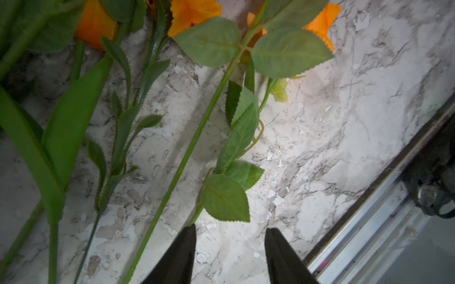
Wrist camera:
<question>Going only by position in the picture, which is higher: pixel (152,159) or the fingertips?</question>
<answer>pixel (152,159)</answer>
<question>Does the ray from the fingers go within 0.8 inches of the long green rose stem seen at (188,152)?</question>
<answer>no</answer>
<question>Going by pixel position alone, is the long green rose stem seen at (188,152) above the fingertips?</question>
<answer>yes</answer>
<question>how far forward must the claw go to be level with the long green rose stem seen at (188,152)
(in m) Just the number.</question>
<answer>0.066</answer>
